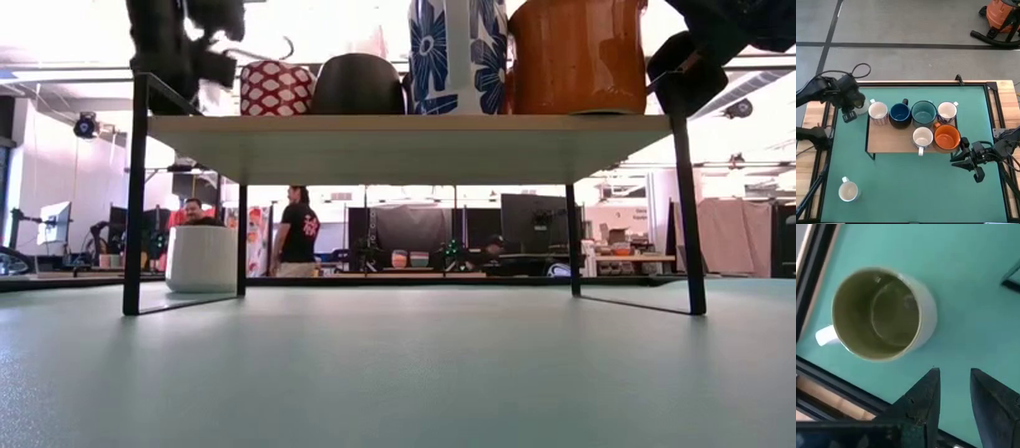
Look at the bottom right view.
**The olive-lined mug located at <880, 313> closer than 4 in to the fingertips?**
no

